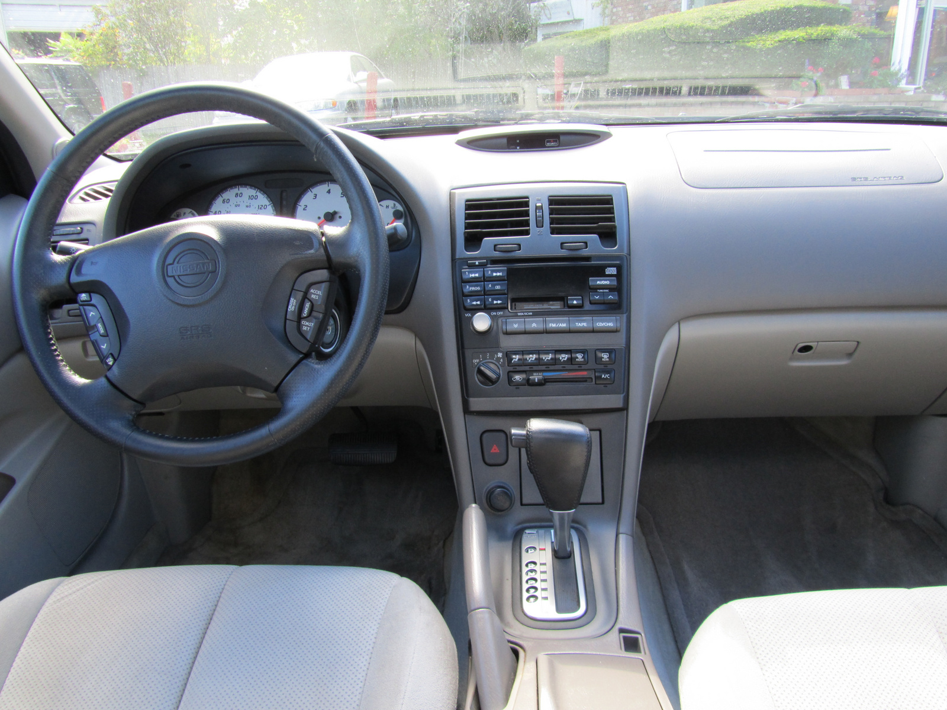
Query: Compared with the spot at 325,502, is the steering wheel seen at 203,293 farther from the camera? Return a boolean.
Result: False
Query: Compared with the leather steering wheel rim seen at 336,251, is the instrument cluster seen at 282,200 farther from the camera? Return a boolean.
Result: True
Query: distance from the steering wheel seen at 203,293 to the instrument cluster seen at 282,200? [mm]
Result: 297
Query: Give me the direct distance from the leather steering wheel rim seen at 336,251 to the spot at 207,163. [mm]
Result: 304
Query: Guess how far the spot at 207,163 is from the lens. [mm]
Result: 1136
Query: Checking: how far is the spot at 774,126 from my camera right now? [mm]
Result: 1272
